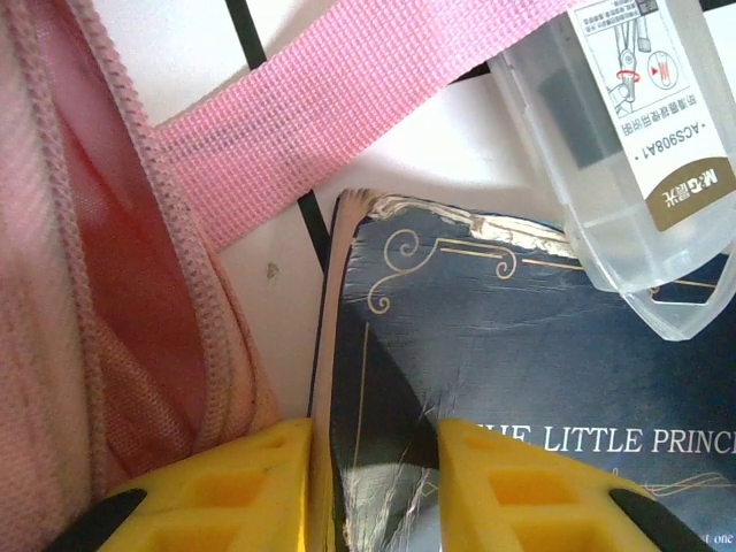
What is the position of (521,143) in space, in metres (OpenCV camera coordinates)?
(0.035, -0.031, 0.102)

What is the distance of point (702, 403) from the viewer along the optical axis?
0.109 m

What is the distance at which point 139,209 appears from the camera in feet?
0.255

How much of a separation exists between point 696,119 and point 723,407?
0.072m

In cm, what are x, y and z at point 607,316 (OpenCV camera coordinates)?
(5.3, 0.8, 10.0)

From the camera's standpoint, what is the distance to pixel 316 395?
0.088m

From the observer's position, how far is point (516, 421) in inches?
3.75

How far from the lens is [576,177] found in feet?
0.291

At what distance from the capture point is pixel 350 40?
0.086m

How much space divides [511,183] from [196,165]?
6.8 cm

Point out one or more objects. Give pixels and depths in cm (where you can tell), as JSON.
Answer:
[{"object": "pink strap", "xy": [345, 104], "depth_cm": 8.7}, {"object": "clear plastic case", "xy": [622, 150]}]

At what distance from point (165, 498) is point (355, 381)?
3.5cm

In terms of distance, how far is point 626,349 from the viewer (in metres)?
0.102

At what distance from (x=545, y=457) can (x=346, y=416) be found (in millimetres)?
34

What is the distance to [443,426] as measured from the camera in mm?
87
